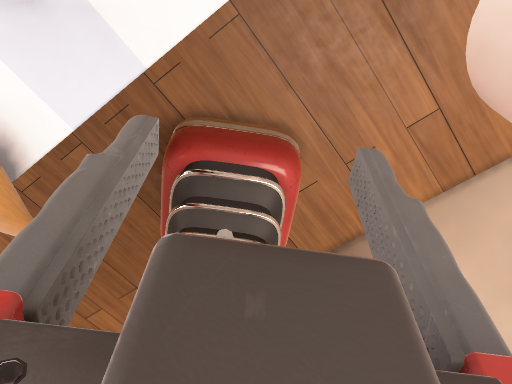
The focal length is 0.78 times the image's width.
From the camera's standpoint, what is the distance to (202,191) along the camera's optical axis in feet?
3.918

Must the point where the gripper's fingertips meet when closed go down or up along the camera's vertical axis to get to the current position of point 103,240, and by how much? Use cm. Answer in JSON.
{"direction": "down", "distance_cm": 3.0}

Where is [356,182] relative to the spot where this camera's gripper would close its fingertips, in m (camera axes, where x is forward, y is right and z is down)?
(-0.009, 0.039, 0.014)

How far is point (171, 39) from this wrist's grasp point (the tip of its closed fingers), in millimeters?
451

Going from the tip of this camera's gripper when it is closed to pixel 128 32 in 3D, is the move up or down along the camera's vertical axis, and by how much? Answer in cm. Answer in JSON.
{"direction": "up", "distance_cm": 20.2}

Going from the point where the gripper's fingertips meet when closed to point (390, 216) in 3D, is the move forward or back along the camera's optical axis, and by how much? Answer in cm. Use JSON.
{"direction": "back", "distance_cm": 4.5}

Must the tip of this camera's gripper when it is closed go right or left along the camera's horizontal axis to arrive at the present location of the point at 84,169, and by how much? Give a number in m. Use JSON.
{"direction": "left", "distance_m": 0.051}

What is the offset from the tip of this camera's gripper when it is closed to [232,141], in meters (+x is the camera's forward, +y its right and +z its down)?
(1.075, -0.073, -0.138)

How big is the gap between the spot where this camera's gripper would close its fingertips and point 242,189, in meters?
1.033

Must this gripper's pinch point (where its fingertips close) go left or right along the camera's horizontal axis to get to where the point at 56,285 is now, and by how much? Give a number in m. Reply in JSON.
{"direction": "left", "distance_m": 0.042}

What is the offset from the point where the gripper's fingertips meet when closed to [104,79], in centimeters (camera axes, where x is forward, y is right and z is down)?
(42.2, -22.2, -14.7)

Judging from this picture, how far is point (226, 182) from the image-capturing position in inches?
47.11

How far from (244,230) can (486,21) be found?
80.9cm

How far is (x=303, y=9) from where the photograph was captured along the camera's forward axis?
120.2cm

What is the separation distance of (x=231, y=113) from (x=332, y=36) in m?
0.407

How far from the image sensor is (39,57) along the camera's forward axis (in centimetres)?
57.6

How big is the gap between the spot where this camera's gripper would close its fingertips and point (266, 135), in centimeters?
115.5

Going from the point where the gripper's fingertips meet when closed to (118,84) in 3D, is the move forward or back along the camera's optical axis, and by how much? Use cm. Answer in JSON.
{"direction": "forward", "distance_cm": 42.6}

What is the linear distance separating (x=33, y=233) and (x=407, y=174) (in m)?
1.524

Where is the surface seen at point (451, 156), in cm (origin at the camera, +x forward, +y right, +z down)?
(144.4, 70.0, -12.7)
